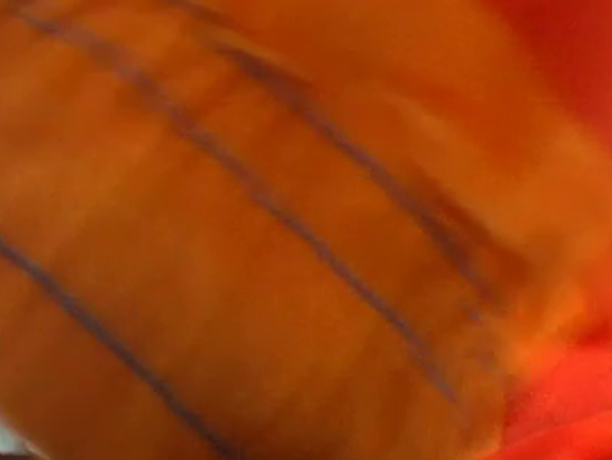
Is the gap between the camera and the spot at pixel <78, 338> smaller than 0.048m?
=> No
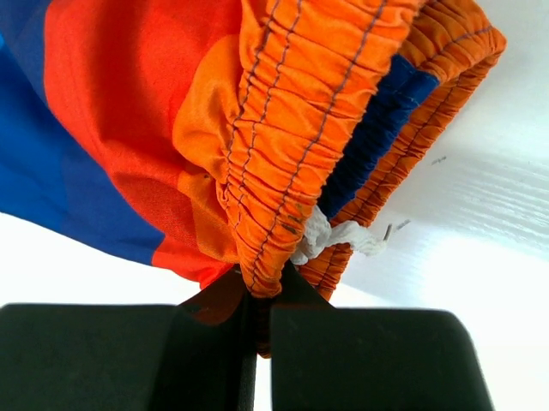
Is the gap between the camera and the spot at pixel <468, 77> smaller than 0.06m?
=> No
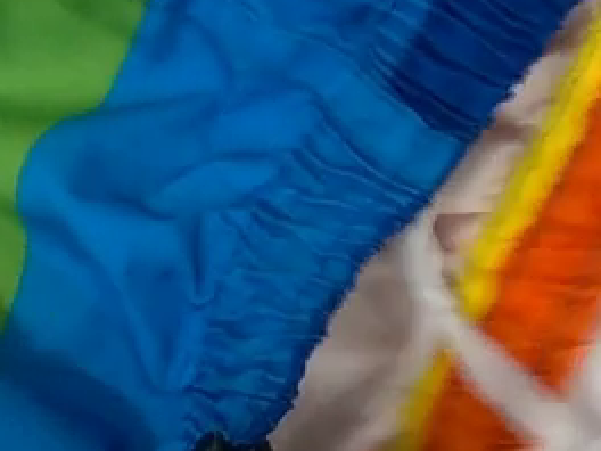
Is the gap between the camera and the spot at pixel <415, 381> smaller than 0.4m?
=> Yes
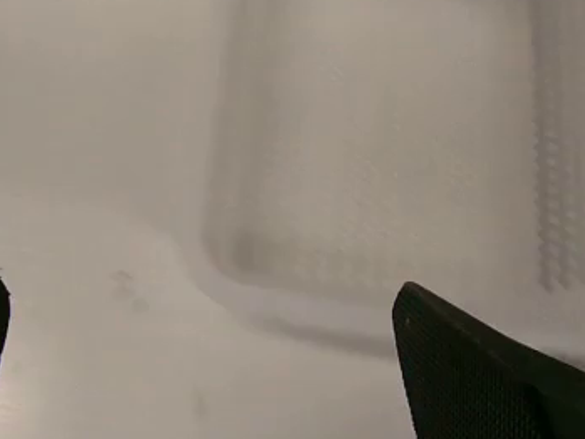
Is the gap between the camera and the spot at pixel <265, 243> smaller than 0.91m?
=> Yes
